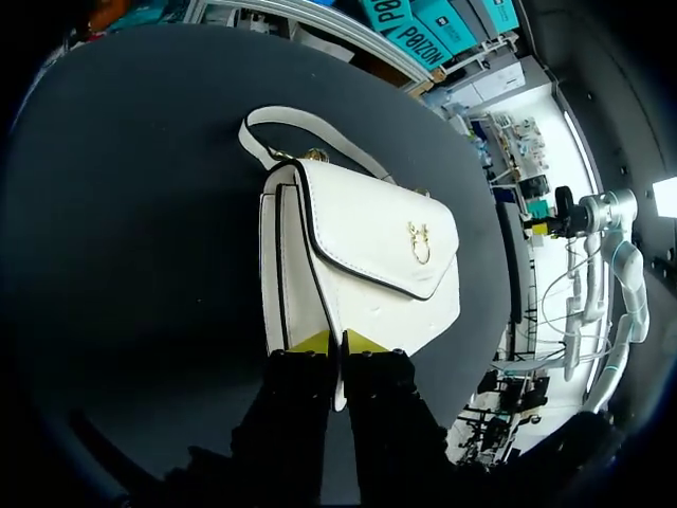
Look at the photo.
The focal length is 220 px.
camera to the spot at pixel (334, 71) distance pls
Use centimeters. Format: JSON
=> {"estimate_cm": 25.7}
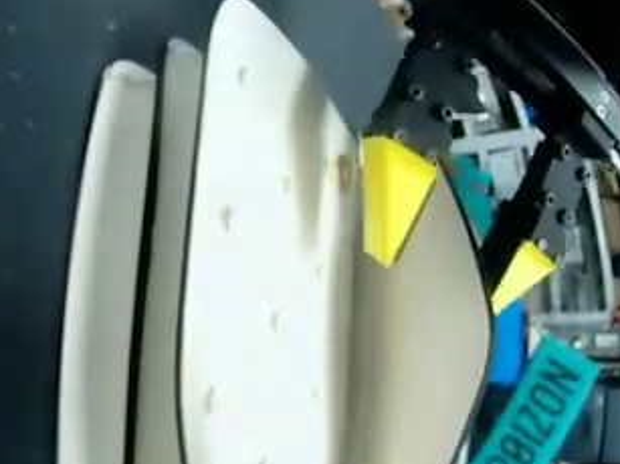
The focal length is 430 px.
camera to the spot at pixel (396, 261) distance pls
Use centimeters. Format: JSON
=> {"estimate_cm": 15.3}
